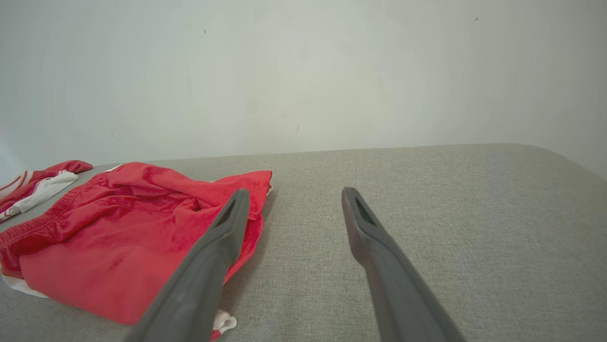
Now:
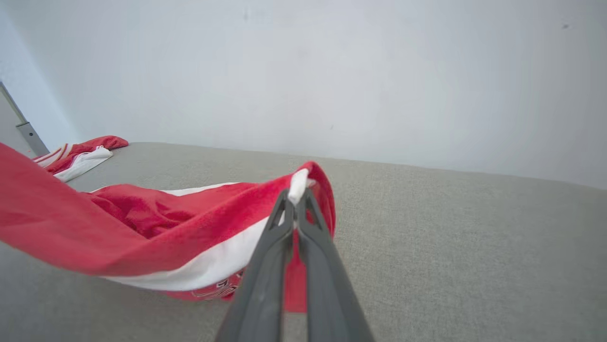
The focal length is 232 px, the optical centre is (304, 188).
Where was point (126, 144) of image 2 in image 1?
[90, 167]
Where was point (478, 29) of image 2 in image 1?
[409, 28]
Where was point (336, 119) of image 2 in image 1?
[301, 119]
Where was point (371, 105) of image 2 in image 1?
[330, 102]
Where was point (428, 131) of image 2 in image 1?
[383, 119]
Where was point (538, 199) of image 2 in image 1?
[479, 155]
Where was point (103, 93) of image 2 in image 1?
[56, 122]
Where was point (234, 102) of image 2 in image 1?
[201, 114]
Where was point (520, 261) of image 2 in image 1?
[473, 197]
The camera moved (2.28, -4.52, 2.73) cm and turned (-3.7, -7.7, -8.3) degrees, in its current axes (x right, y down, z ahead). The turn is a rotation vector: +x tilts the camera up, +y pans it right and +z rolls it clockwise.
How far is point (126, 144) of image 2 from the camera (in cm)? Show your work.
Match in image 1: (90, 167)
Lens distortion: too large to triangulate
Estimated depth ≈ 57.9 cm
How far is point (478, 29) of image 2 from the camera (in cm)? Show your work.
Match in image 1: (409, 28)
Lens distortion: too large to triangulate
Estimated depth ≈ 37.9 cm
